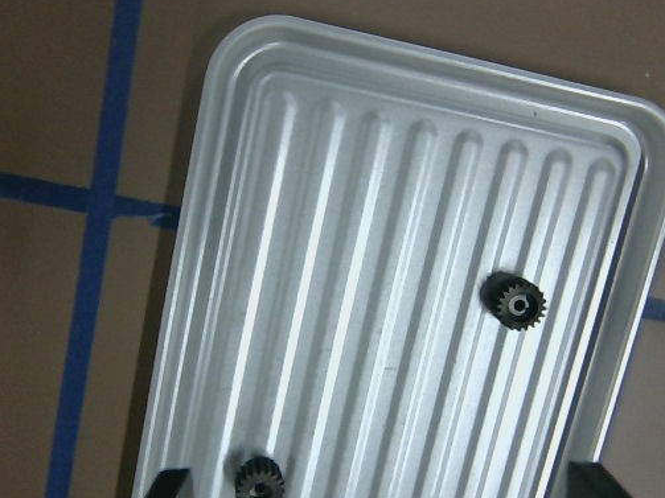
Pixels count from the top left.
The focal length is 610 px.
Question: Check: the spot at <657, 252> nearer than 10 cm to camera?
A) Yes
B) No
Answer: B)

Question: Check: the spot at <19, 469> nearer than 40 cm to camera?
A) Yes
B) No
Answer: A)

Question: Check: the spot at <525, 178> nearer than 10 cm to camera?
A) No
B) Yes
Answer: A)

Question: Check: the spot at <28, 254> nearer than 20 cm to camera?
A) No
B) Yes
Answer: A)

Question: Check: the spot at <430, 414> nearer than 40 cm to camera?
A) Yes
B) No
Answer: A)

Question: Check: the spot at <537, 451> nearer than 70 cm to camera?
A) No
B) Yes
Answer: B)

